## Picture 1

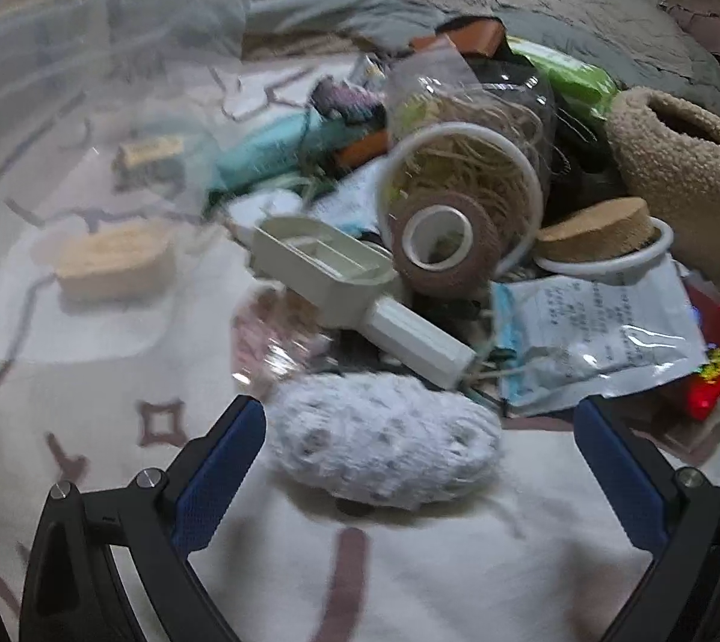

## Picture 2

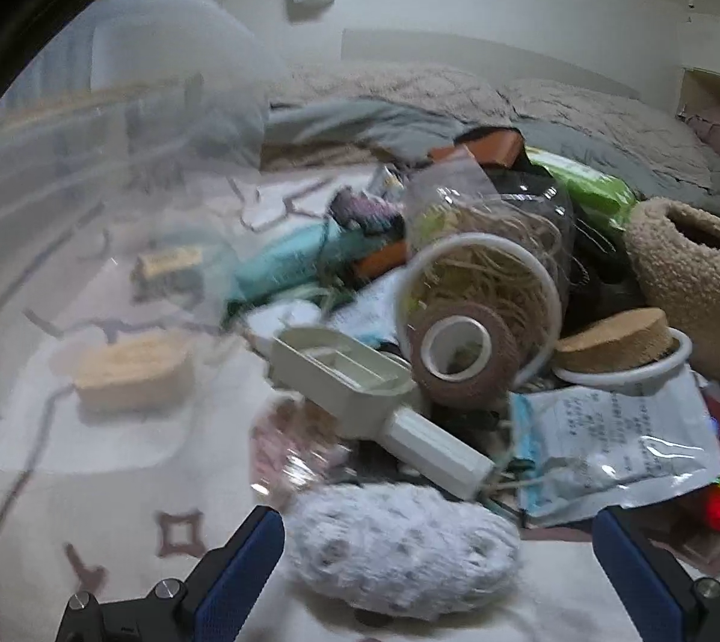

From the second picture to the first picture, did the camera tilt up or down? down
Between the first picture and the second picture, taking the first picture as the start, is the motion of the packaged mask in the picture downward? yes
